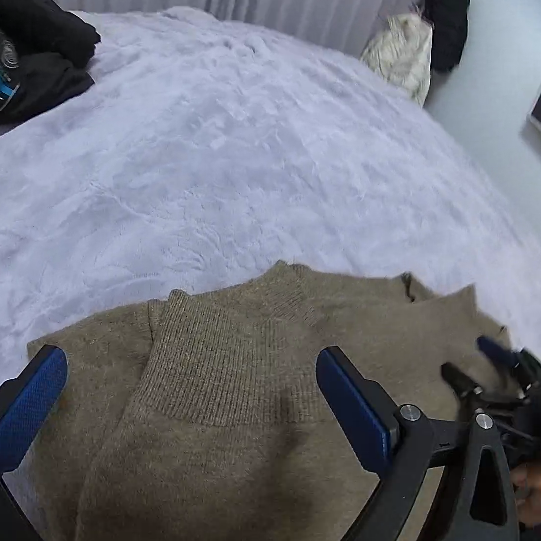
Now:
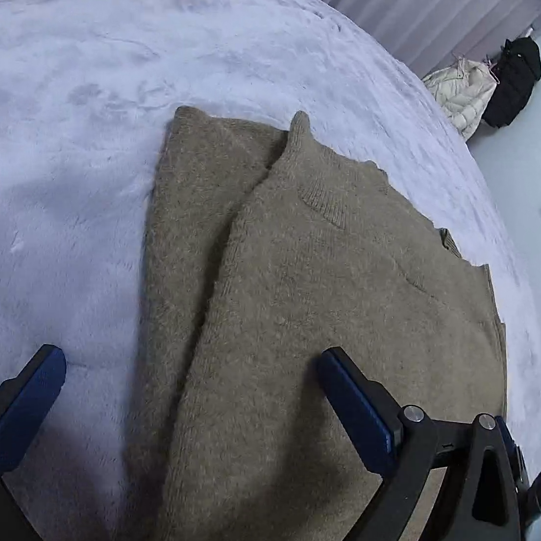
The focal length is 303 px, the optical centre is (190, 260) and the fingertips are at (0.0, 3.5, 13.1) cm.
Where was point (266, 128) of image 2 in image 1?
[126, 311]
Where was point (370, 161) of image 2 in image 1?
[279, 261]
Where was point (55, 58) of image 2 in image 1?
out of view
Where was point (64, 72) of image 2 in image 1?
out of view
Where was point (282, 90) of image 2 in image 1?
[161, 217]
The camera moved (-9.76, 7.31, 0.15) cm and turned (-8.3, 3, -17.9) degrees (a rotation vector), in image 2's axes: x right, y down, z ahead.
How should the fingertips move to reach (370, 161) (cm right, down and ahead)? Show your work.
Same point in image 1: (279, 261)
Lens distortion: too large to triangulate
Depth by eye ≈ 21.1 cm
Right of the camera ≈ 15.0 cm
Down from the camera ≈ -8.3 cm
From the fingertips = (right, down, depth) - fingertips = (15.0, -8.3, 21.1) - (0.0, 3.5, 13.1) = (15.0, -11.8, 8.0) cm
Is that point where the fingertips would close? no
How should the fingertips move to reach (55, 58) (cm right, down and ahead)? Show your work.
Same point in image 1: out of view, so can't triangulate
Depth by eye ≈ 15.1 cm
Right of the camera ≈ -8.8 cm
Down from the camera ≈ -13.3 cm
From the fingertips = (right, down, depth) - fingertips = (-8.8, -13.3, 15.1) - (0.0, 3.5, 13.1) = (-8.8, -16.8, 2.0) cm
Is that point where the fingertips would close? no
